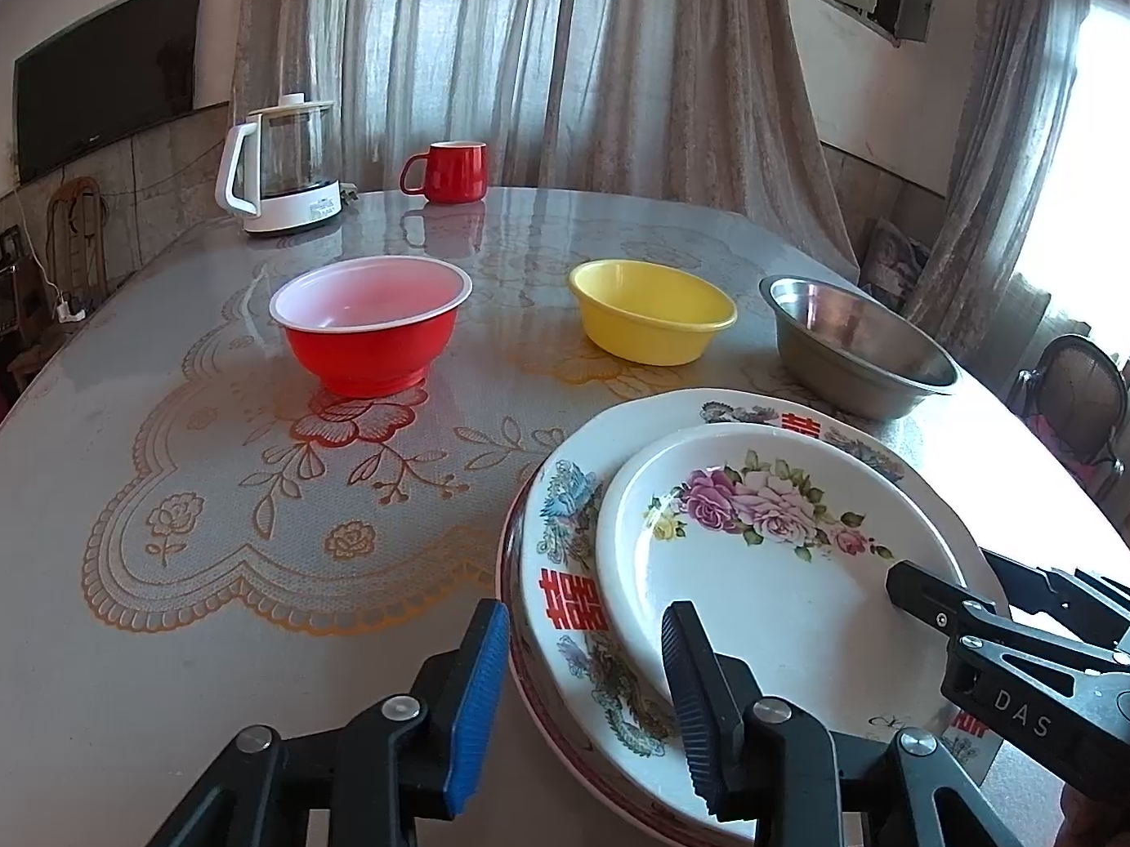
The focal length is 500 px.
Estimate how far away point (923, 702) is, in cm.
13.0
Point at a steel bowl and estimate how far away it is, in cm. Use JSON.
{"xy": [847, 339], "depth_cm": 35.8}
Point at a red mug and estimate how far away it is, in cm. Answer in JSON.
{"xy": [457, 166], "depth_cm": 55.9}
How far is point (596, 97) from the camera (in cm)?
140.4
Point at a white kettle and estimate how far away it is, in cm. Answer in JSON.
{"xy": [280, 148], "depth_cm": 40.6}
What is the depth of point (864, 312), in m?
0.350
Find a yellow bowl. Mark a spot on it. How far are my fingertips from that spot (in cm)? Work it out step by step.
Where the fingertips would meet: at (581, 612), depth ≈ 13.1 cm
Yellow bowl: at (634, 291), depth ≈ 35.8 cm
Ahead = object depth - fingertip depth = 35.8 - 13.1 = 22.7 cm
Right of the fingertips ≈ 3.9 cm
Down from the fingertips ≈ -17.7 cm
Distance = sqrt(ahead^2 + right^2 + down^2) = sqrt(22.7^2 + 3.9^2 + (-17.7)^2) = 29.0 cm
